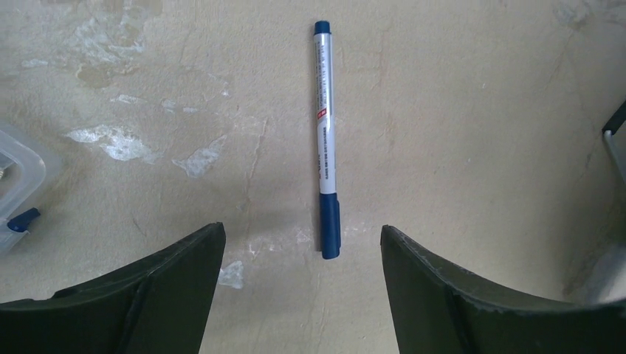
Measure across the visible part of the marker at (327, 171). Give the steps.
Real size ≈ 14.4 cm
Edge pixels: (322, 20), (331, 258)
Size in the image = √((331 − 322)² + (258 − 20)²) = 238 px
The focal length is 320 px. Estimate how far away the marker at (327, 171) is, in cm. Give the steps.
Depth = focal length × real size / size in the image = 320 × 14.4 / 238 = 19.4 cm
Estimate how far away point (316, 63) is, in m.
0.189
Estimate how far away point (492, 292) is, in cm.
7.5
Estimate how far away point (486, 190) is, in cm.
25.3
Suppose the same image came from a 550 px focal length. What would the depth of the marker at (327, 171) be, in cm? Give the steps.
Depth = focal length × real size / size in the image = 550 × 14.4 / 238 = 33.3 cm
